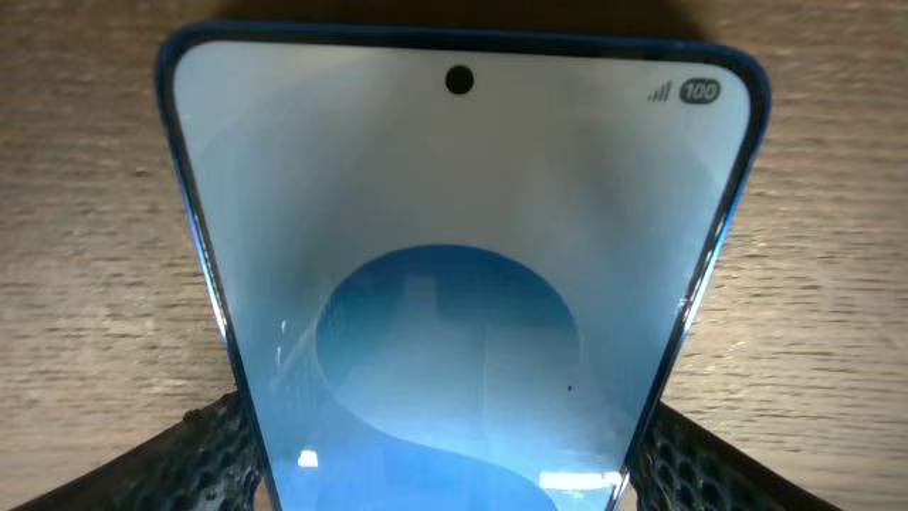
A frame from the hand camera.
left-right and up-down from the gripper axis to the phone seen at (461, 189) - Right 0.2 centimeters and up 5.3 centimeters
